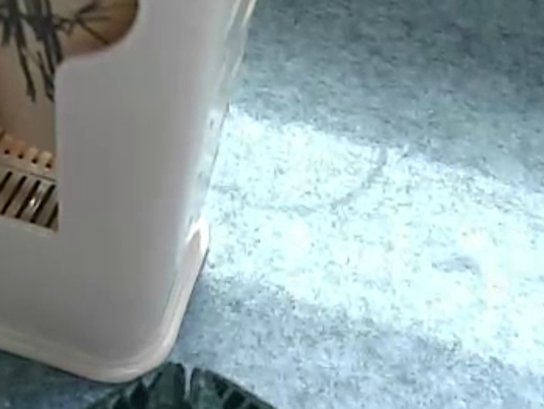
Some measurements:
please estimate depth for the basket at 100,108
A rough figure will do.

12 centimeters

What is the direct line distance between the spot at 479,89 and the basket at 100,108? A rough figure will do.

24 centimeters

Say the depth of the spot at 491,85. A rough figure will do.

33 centimeters

What is the distance between the camera and the spot at 95,161? A rough figure will do.

13 centimeters

How far is the spot at 45,195 from me, looking through this camera? A rough figure will do.

15 centimeters

